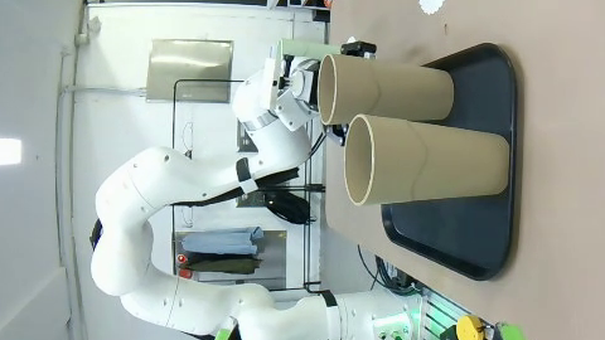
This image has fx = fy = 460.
the tan cup located at 400,160 width, estimated - 7.2 centimetres.
3D dist the tan cup located at 400,160 to the tray located at 464,234 - 18.6 centimetres.
approx. length of the tan cup located at 400,160 - 16.7 centimetres.
estimated depth of the tray located at 464,234 - 54.3 centimetres.
